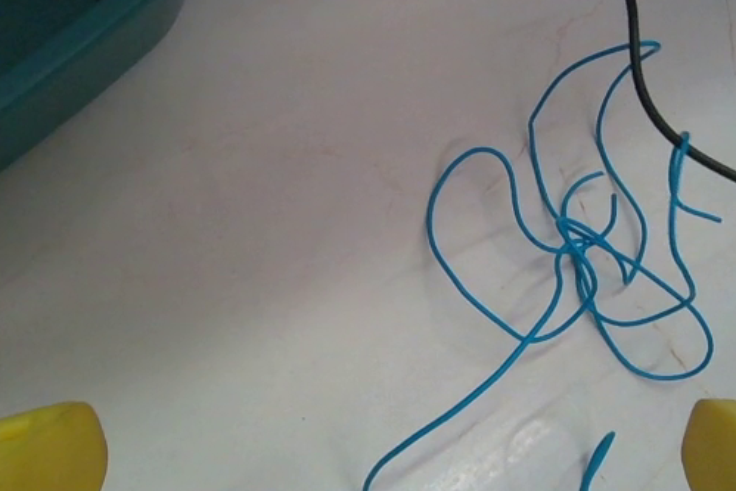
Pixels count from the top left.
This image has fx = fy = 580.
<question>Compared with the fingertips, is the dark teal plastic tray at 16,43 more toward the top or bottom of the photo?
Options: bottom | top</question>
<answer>top</answer>
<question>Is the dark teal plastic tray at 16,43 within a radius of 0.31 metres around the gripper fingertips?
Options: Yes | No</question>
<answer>Yes</answer>
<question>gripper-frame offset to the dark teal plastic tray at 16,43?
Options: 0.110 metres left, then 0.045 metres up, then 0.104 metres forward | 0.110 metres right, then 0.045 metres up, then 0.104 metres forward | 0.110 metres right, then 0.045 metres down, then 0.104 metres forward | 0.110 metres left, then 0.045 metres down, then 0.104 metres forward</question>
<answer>0.110 metres left, then 0.045 metres up, then 0.104 metres forward</answer>
